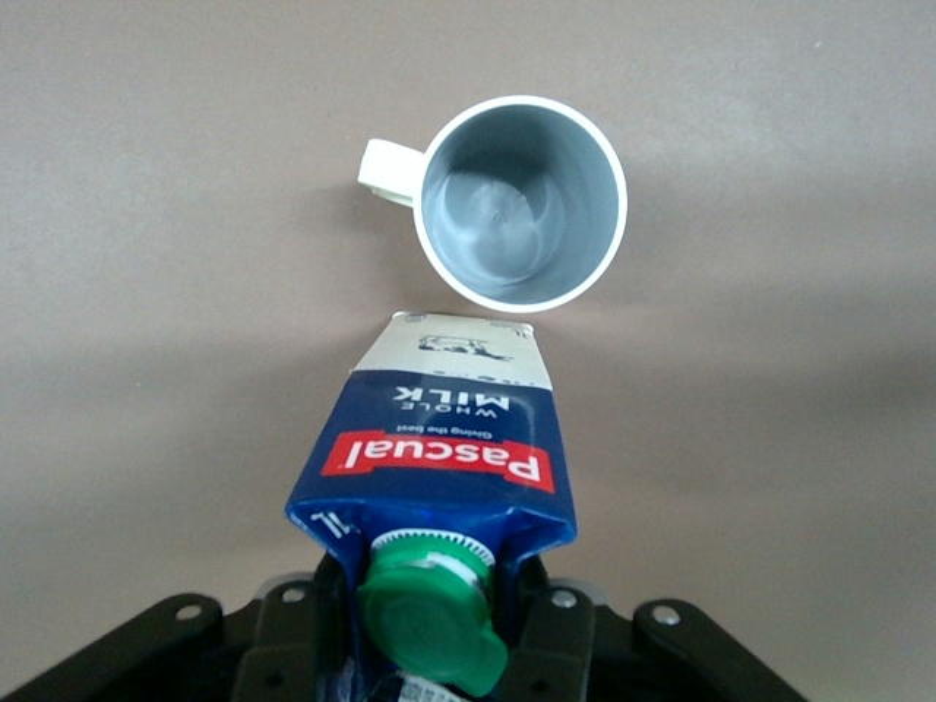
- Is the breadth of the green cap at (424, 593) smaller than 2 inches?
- yes
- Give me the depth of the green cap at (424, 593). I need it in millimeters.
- The distance from the camera to the green cap at (424, 593) is 115 millimeters.
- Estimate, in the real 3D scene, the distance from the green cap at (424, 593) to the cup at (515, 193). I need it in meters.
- The distance of the green cap at (424, 593) from the cup at (515, 193) is about 0.245 meters.
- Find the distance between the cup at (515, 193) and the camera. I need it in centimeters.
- In camera coordinates, the cup at (515, 193) has a depth of 31.4 centimeters.
